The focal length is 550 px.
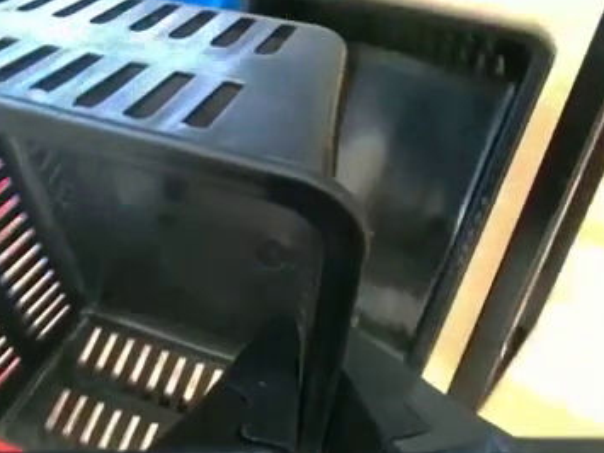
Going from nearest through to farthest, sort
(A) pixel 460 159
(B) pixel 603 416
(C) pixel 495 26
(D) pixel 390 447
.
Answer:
(D) pixel 390 447, (C) pixel 495 26, (A) pixel 460 159, (B) pixel 603 416

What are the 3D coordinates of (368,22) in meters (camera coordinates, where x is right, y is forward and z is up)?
(0.023, 0.205, 0.073)

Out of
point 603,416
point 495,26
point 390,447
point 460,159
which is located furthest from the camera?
point 603,416

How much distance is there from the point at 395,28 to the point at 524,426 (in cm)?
30.0

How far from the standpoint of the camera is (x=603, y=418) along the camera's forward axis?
1.190ft

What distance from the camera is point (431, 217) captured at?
9.72 inches

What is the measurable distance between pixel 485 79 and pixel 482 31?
0.042 m

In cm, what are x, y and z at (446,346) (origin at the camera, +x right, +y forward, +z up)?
(5.5, 21.6, -4.6)

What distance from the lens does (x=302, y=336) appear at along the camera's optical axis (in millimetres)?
92

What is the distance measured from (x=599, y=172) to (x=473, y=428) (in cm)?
32.6

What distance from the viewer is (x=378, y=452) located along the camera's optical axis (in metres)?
0.064

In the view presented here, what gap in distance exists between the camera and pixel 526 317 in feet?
1.236

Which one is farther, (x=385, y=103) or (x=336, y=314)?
(x=385, y=103)

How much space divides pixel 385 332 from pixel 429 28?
135 mm

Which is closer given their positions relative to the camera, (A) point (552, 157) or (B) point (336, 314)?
(B) point (336, 314)

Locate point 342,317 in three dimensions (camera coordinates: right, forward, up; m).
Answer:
(0.005, 0.073, -0.012)

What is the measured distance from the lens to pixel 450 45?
0.199 metres

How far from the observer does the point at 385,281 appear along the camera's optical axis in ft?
0.855

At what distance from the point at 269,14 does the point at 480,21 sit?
0.079m

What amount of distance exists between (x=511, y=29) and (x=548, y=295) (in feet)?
0.780

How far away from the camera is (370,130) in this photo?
253 mm

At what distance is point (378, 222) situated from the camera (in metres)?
0.259

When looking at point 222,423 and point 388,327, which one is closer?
point 222,423
